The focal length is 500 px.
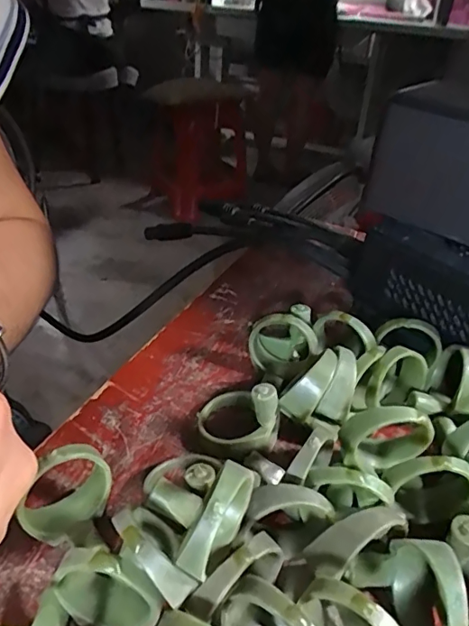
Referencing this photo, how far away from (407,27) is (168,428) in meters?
2.624

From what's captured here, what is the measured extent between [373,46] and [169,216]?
1379 millimetres

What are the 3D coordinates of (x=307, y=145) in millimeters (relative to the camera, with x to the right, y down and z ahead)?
(389, -896, 2689)

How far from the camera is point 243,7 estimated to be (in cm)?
243.3

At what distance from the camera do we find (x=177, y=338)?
0.728 feet

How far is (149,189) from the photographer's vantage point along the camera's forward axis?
2.264 meters

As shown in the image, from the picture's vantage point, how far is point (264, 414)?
16.7cm

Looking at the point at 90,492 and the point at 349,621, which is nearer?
the point at 349,621

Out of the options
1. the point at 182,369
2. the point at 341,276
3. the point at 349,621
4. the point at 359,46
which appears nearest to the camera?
the point at 349,621

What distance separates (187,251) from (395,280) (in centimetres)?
190.8

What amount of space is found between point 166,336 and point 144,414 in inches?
1.84

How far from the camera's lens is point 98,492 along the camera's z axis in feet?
0.485

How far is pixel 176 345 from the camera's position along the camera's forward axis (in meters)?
0.219

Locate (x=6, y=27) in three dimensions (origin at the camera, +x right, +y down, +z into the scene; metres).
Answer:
(-0.103, -0.130, 0.228)

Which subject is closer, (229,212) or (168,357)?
(168,357)

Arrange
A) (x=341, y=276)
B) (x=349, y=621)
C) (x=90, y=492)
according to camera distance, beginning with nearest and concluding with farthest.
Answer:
(x=349, y=621) < (x=90, y=492) < (x=341, y=276)

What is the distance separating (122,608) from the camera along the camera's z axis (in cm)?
12.7

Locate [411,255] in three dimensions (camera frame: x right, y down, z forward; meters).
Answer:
(0.073, -0.023, 0.206)

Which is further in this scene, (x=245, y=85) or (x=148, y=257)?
(x=245, y=85)

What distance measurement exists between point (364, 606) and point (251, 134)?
9.187 feet

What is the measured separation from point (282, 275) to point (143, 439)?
5.30 inches

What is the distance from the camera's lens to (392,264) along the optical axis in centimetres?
21.6

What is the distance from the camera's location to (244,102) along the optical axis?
2670 mm
